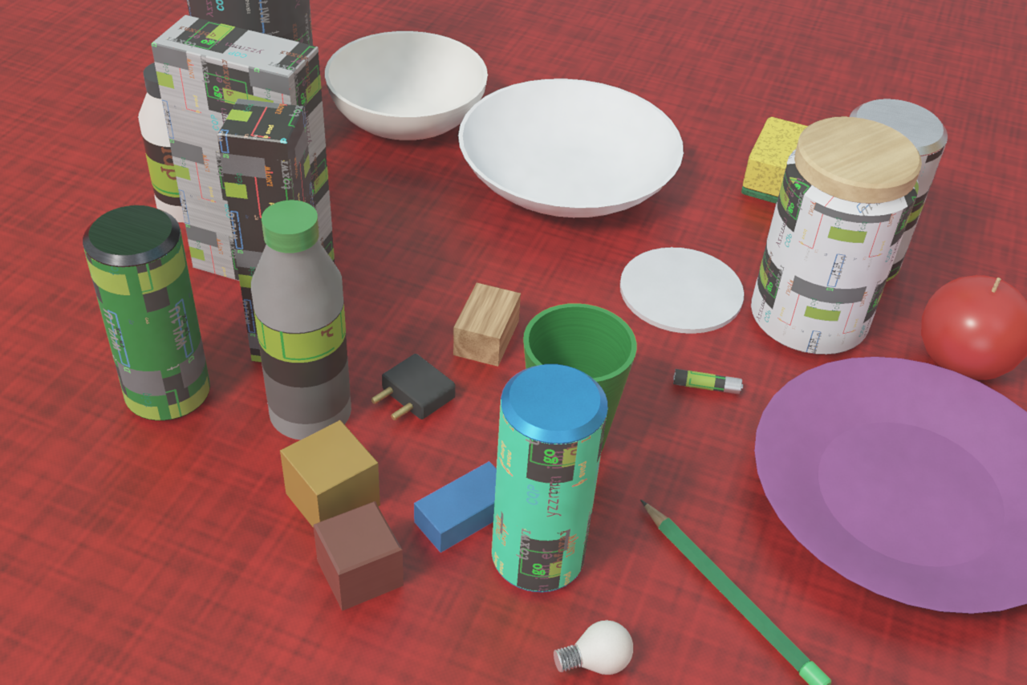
The bowl located at (570, 147) appears at a camera distance of 955mm.
Relative to the camera, the can located at (546, 475) sits at a depth of 574mm.
The coaster located at (681, 290) is at a depth of 833mm.
The z-distance from the camera to the block located at (486, 324) is 767mm.
A string stretched from the can located at (546, 475) to the spot at (623, 384) would measure 119mm.
The distance from the camera to the spot at (942, 331) comes out to 759mm.
Looking at the spot at (671, 4) and the spot at (1008, 483), the one further back is the spot at (671, 4).
The spot at (207, 159) sits 755mm from the camera.
